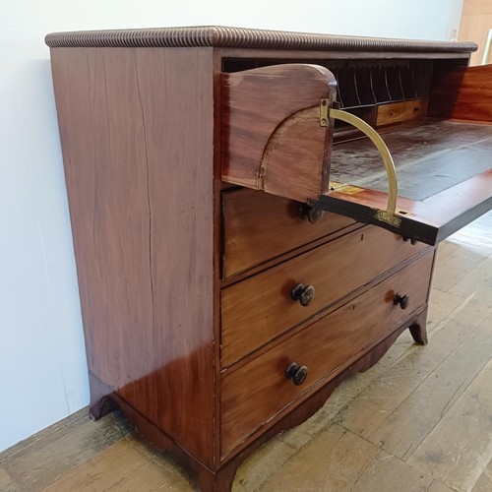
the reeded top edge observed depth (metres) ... 1.4
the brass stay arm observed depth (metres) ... 1.3
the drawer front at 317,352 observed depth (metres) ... 1.9
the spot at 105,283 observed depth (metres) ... 1.9
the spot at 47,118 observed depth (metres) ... 1.8
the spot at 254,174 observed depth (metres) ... 1.4
